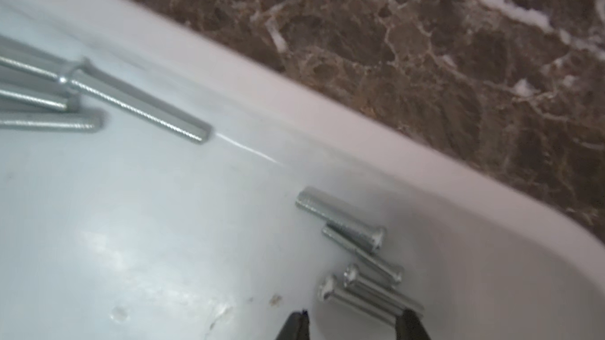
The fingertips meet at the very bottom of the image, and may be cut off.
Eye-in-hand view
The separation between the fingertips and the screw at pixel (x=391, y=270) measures 2.5cm.
